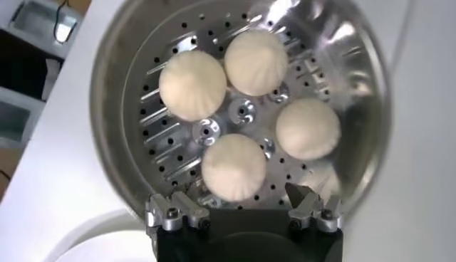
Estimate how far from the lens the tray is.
It's roughly 0.276 m from the lens.
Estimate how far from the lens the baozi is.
It's roughly 0.254 m from the lens.
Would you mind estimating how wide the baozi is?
I'd put it at 0.073 m.
